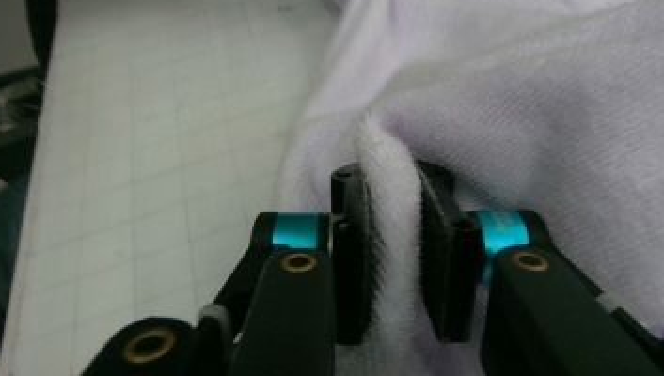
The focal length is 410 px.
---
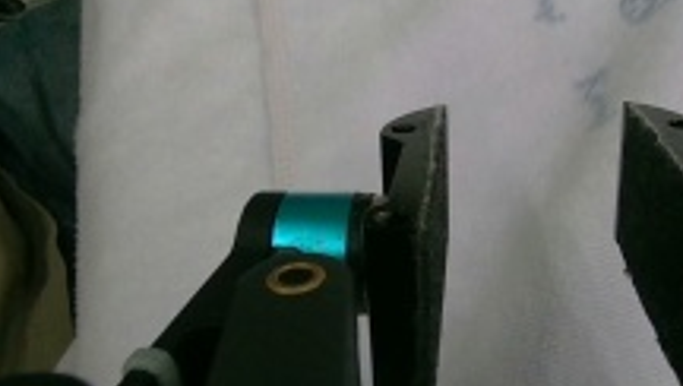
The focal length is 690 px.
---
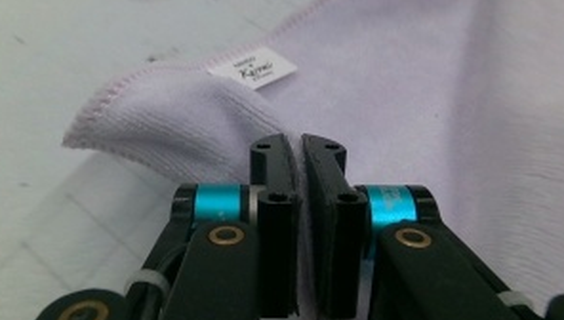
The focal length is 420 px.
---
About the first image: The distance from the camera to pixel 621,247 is 8.7 centimeters.
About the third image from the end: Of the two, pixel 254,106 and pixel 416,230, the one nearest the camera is pixel 416,230.
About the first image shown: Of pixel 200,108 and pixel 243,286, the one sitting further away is pixel 200,108.
